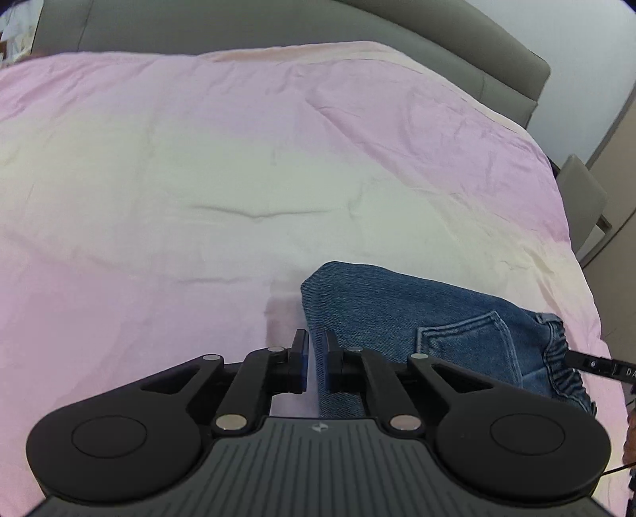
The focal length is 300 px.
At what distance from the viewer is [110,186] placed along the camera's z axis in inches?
9.13

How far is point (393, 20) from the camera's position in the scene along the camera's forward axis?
2.126 feet

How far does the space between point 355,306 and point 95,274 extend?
7.95 inches

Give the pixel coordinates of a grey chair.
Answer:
(584,198)

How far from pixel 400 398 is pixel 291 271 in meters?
0.183

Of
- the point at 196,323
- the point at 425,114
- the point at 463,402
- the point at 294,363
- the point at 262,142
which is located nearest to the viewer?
the point at 463,402

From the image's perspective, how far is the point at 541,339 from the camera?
22.3cm

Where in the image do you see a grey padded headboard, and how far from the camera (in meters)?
[278,28], 0.614 meters

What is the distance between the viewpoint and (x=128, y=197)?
0.233m

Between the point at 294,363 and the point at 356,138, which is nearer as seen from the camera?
the point at 294,363

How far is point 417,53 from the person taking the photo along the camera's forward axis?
68.6 cm

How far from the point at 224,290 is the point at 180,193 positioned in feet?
0.394

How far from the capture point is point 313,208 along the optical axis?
30.1 centimetres

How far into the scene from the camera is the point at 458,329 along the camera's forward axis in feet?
0.662

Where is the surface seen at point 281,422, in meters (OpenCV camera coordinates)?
(-0.010, 0.036, 0.060)

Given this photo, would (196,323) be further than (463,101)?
No

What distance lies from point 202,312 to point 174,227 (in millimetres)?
87

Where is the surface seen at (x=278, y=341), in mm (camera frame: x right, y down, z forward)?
(-32, 56, 207)

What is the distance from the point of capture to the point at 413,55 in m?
0.688
